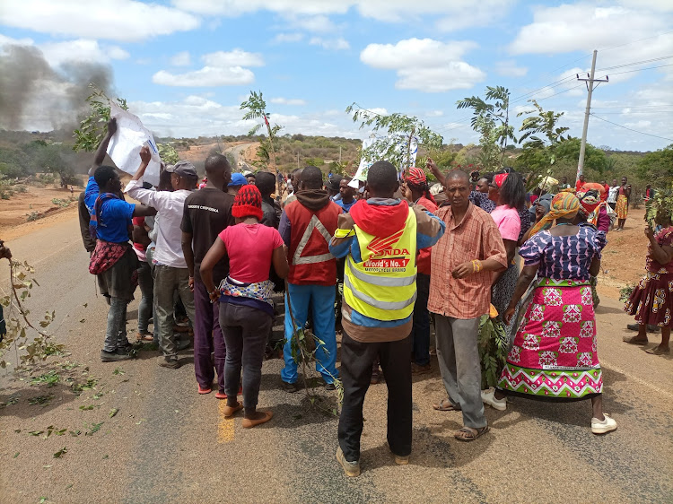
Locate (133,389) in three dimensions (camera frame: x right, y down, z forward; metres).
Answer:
(-2.08, 1.41, 4.95)

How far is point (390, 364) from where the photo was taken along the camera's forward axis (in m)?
3.53

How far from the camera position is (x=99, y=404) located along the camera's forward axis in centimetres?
462

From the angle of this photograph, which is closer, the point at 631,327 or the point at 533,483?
the point at 533,483

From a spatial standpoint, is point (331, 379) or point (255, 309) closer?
point (255, 309)

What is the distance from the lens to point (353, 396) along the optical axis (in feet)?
11.4

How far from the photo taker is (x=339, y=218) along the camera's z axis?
11.3 feet

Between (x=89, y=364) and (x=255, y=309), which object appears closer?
(x=255, y=309)

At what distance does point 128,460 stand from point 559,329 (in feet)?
12.0

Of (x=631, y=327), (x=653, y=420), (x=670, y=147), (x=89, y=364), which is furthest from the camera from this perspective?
(x=670, y=147)

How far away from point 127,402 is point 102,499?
1456 mm

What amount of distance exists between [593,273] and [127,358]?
5.13 meters

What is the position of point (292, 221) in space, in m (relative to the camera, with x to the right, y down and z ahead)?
(-0.42, -0.29, 4.59)

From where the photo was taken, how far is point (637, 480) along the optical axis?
11.6 ft

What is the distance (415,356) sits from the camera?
217 inches

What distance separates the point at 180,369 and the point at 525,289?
3.79 meters

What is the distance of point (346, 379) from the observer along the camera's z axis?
354 cm

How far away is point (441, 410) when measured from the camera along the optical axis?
15.1ft

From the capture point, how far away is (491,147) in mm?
7746

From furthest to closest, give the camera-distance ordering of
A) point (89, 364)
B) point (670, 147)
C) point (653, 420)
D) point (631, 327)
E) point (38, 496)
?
point (670, 147) > point (631, 327) > point (89, 364) > point (653, 420) > point (38, 496)

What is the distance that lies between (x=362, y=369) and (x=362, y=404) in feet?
0.83

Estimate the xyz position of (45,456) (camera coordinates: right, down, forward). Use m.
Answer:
(-2.28, 1.60, 3.79)

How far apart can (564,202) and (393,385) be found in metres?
2.08
